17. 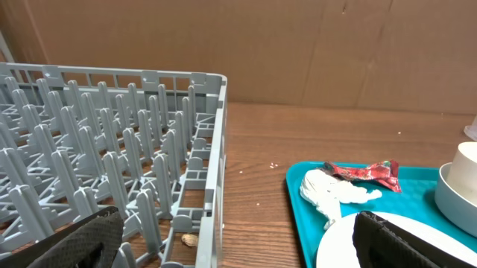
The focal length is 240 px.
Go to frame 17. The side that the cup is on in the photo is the right.
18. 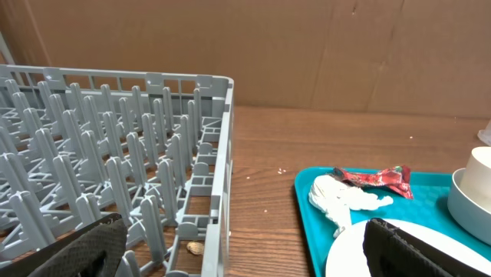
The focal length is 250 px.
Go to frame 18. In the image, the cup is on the right.
